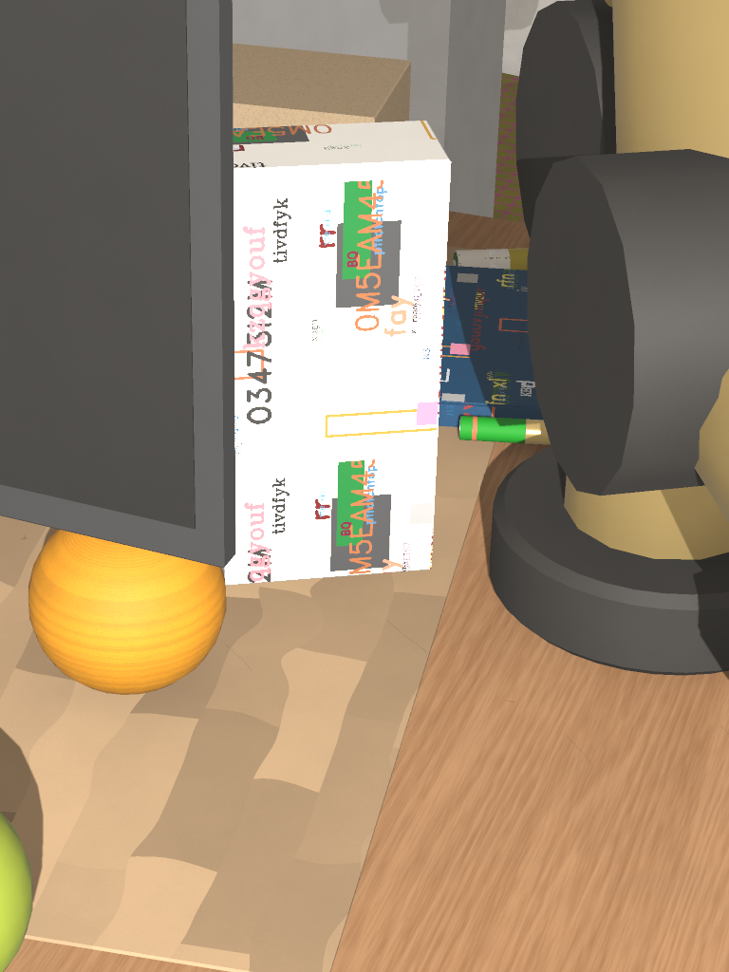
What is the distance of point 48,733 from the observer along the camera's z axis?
72.8 cm

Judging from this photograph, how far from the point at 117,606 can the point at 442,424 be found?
0.25 meters

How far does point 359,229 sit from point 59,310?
18.0cm

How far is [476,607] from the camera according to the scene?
805mm

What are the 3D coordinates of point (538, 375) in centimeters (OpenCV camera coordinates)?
(5.3, -3.4, 65.1)

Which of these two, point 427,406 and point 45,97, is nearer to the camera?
point 45,97

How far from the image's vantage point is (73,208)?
0.57 meters

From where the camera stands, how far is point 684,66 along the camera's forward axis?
61.1cm

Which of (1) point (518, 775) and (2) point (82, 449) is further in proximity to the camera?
(1) point (518, 775)

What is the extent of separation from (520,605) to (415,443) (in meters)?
0.07

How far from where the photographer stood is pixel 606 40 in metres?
0.68

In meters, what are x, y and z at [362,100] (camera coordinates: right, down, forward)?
(-0.001, -0.190, 1.043)

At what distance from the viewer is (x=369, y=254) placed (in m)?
0.75

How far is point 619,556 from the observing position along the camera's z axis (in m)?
0.77

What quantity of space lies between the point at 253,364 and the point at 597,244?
20.8 centimetres

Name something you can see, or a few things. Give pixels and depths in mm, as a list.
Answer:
- battery (503,430): 907 mm

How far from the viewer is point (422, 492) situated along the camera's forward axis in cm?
80.5

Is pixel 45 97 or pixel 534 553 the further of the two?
pixel 534 553
